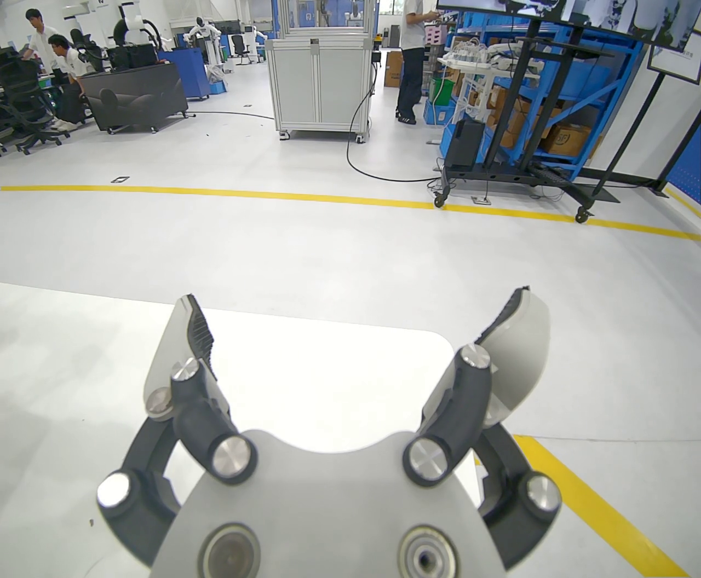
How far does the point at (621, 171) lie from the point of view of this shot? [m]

2.10 metres.

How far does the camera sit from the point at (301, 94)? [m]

2.35 metres.

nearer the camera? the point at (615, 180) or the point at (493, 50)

The point at (493, 50).

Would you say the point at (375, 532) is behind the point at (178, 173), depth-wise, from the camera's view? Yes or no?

No.

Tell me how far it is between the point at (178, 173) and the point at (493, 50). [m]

2.53 metres.

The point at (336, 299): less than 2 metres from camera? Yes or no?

Yes.

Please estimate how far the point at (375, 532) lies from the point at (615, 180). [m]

3.33 metres.

